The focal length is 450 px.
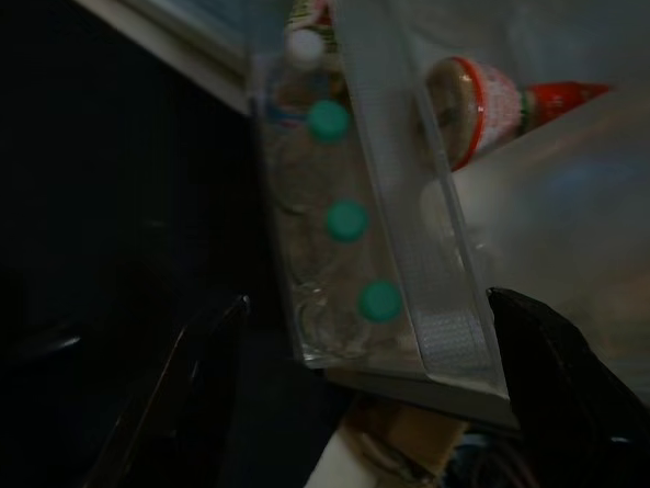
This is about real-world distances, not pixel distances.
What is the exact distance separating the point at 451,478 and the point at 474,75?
0.485 metres

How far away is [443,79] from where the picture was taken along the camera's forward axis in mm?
212

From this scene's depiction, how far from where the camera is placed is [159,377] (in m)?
0.074

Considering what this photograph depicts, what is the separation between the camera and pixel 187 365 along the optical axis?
0.249ft

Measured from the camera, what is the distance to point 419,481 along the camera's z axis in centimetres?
47.7

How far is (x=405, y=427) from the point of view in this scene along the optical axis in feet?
1.755

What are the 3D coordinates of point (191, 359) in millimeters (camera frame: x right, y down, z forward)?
(-24, 20, 77)

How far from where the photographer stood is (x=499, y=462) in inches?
19.75

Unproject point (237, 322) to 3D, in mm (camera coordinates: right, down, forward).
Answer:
(-21, 18, 103)

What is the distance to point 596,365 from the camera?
7.6 cm

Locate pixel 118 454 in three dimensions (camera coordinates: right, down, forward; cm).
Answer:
(-2.9, 2.9, 6.1)

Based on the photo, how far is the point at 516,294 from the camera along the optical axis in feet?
0.330

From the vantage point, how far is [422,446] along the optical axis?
0.498 meters
